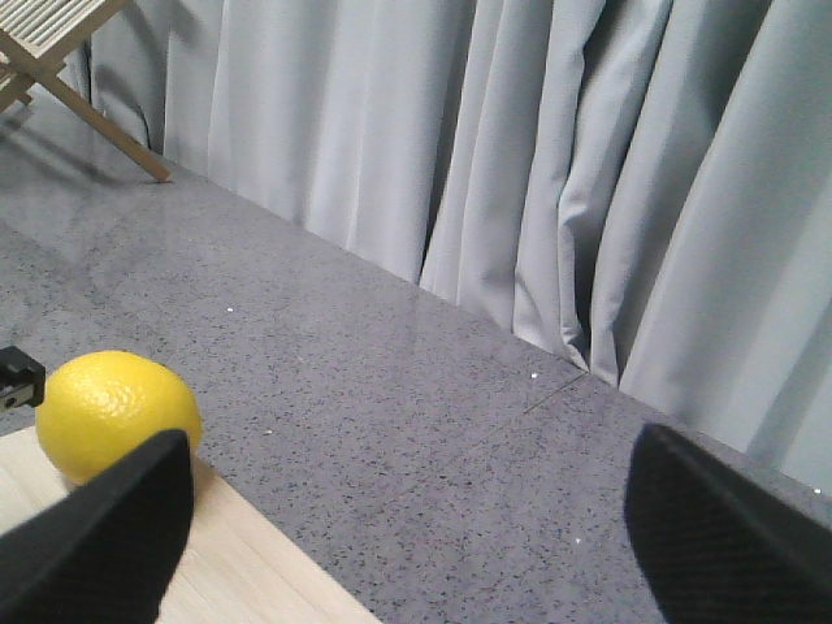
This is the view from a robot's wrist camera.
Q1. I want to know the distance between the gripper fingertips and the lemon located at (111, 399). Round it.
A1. about 23 centimeters

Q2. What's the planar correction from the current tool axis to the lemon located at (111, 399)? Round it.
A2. left: 14 centimeters / down: 8 centimeters

